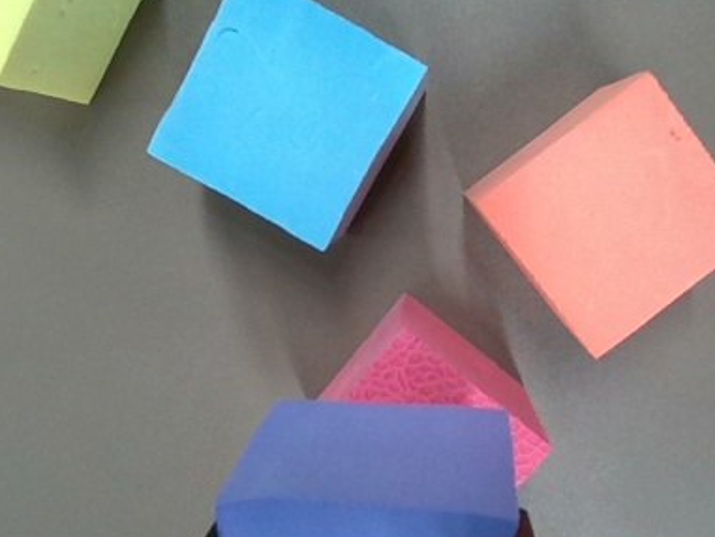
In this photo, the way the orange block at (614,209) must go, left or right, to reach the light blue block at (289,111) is left.
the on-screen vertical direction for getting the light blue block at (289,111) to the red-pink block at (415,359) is down
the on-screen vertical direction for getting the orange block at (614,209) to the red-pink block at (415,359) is down
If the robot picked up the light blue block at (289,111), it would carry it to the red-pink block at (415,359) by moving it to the right in the frame.
